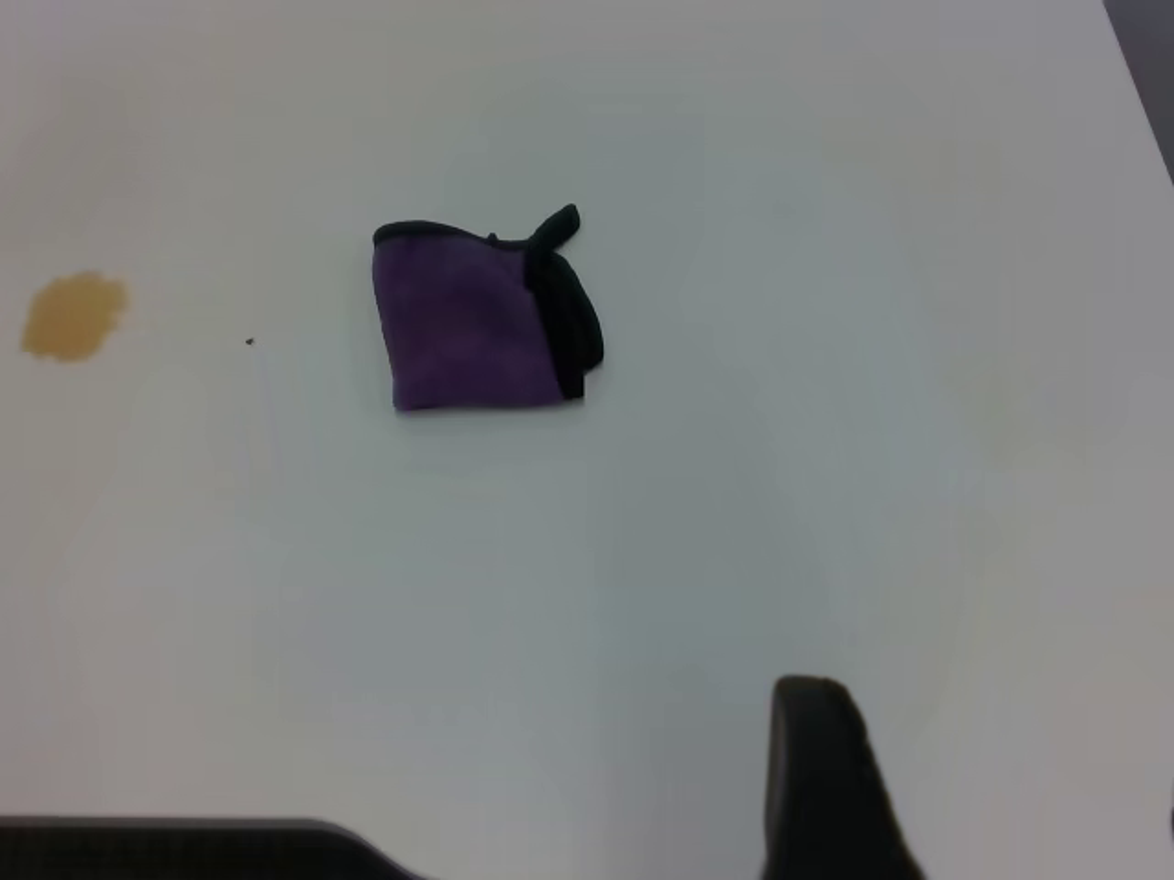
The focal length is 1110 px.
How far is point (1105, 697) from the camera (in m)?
0.48
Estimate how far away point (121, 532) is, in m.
0.52
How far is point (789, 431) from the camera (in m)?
0.55
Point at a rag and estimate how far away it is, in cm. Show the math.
Location: (466, 330)
Edges: (381, 324), (589, 302)
Size in the image = sqrt((589 - 381)**2 + (324 - 302)**2) = 209 px
Physical size ~ 10.8 cm
Depth = focal length * physical size / size in the image = 1110 * 10.8 / 209 = 57.4 cm
